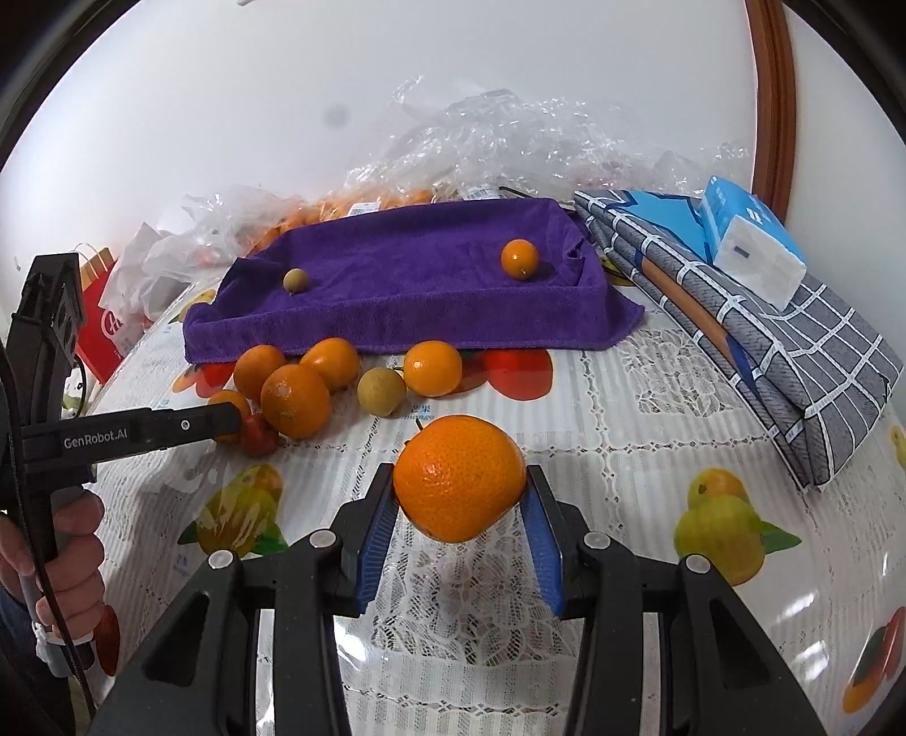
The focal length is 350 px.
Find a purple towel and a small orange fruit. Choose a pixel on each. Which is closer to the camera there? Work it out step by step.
Purple towel: at (409, 282), depth ≈ 29.2 cm
Small orange fruit: at (520, 256), depth ≈ 25.7 cm
Compare the depths: 25.7 < 29.2
Closer: small orange fruit
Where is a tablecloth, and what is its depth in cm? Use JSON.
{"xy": [624, 397], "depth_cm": 18.3}
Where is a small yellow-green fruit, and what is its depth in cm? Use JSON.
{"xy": [294, 280], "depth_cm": 30.0}
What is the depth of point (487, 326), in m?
0.213
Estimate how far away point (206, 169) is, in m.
0.437
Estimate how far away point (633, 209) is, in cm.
27.4
